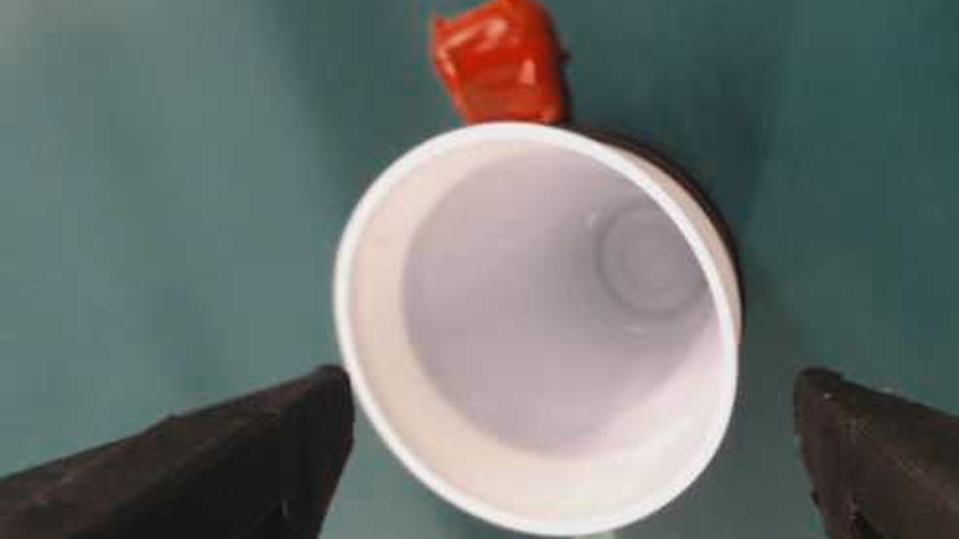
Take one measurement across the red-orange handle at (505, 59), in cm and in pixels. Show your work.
Physical span: about 2.6 cm
Edges: (435, 64), (563, 55)
Span in pixels = sqrt((563 - 435)^2 + (64 - 55)^2) = 128 px
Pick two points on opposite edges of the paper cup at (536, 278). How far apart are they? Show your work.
Physical span: about 7.9 cm
Edges: (536, 125), (536, 534)
Span in pixels = 534 - 125 = 409 px
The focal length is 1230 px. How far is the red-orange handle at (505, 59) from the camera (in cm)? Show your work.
Depth = focal length * physical span / span in pixels = 1230 * 2.6 / 128 = 25.0 cm
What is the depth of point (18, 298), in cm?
32.5
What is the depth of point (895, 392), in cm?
32.1
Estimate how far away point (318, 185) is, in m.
0.31
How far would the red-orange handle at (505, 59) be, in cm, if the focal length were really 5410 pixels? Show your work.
Depth = focal length * physical span / span in pixels = 5410 * 2.6 / 128 = 109.9 cm
